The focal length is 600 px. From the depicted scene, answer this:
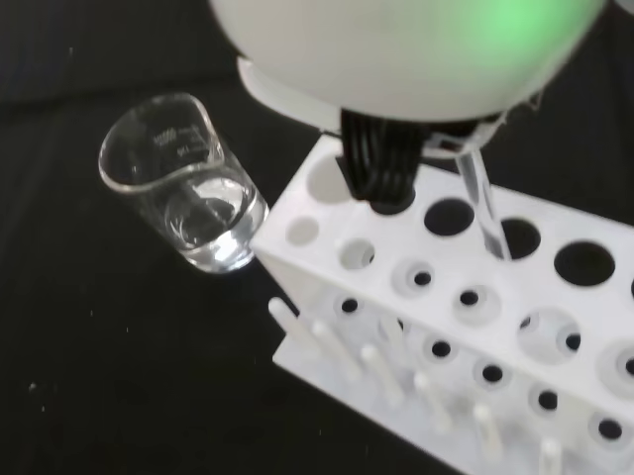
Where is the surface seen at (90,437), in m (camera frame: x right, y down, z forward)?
(-0.137, 0.120, 0.366)

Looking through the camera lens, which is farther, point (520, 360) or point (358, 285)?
point (358, 285)

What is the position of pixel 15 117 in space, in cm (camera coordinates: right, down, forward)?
(-28.0, -11.2, 56.3)

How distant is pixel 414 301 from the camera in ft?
0.824

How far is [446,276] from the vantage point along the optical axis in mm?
252

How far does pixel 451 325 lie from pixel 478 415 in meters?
0.035

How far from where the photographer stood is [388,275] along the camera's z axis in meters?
0.261

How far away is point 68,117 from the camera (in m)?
0.538

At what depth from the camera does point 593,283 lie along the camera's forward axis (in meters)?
0.322

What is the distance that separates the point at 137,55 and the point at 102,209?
0.558 ft

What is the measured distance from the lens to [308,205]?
11.50 inches

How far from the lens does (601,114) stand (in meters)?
0.373

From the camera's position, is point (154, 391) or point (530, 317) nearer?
point (530, 317)

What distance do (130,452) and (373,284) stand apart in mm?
192

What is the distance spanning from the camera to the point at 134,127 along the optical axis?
358mm

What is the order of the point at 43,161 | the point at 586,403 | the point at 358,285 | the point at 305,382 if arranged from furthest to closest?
the point at 43,161, the point at 305,382, the point at 358,285, the point at 586,403

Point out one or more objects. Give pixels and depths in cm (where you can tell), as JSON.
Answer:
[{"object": "thin glass rod", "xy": [485, 212]}, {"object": "white test tube rack", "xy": [446, 327], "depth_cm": 24.1}, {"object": "small glass beaker", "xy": [183, 184]}]

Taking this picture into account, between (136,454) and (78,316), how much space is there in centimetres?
11.4
